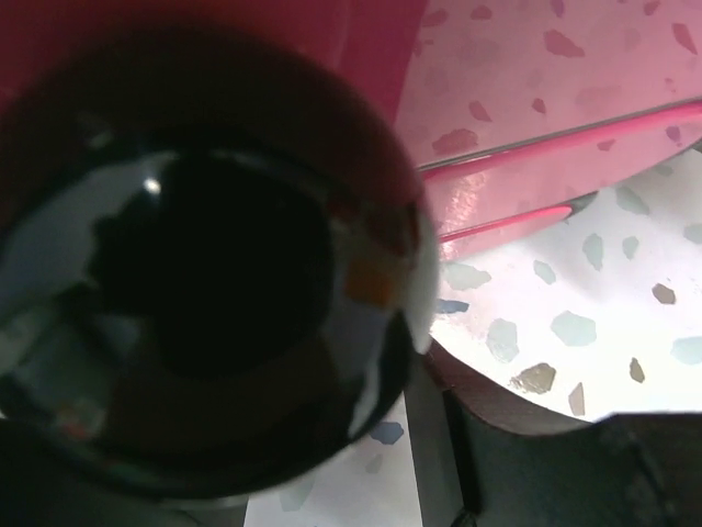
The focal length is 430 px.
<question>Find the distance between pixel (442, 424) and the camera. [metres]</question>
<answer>Approximately 0.079 m.</answer>
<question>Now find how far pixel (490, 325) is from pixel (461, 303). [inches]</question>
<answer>Approximately 0.6 in.</answer>
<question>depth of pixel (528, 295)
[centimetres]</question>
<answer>Approximately 18.2 cm.</answer>
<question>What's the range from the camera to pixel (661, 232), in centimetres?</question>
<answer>Approximately 18.7 cm.</answer>
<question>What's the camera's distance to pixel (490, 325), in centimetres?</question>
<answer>Approximately 18.0 cm.</answer>
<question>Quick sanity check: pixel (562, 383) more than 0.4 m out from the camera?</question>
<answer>No.</answer>
